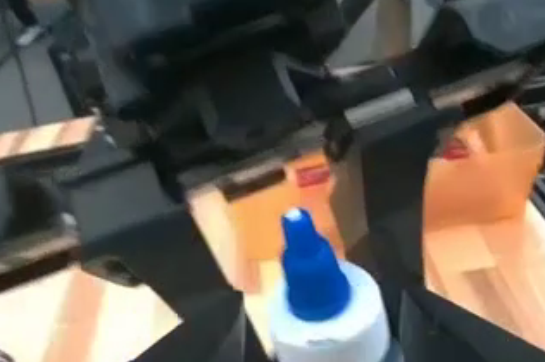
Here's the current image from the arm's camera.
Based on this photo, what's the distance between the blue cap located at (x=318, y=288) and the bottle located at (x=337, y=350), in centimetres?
About 1.4 centimetres apart.

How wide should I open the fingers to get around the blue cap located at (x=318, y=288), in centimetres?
I'd say 1.1 centimetres.

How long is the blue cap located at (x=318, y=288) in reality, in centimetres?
I'd say 2.3 centimetres.

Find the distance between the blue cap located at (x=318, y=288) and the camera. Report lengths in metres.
Maybe 0.115 metres.

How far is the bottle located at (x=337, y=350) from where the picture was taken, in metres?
Approximately 0.116 metres.

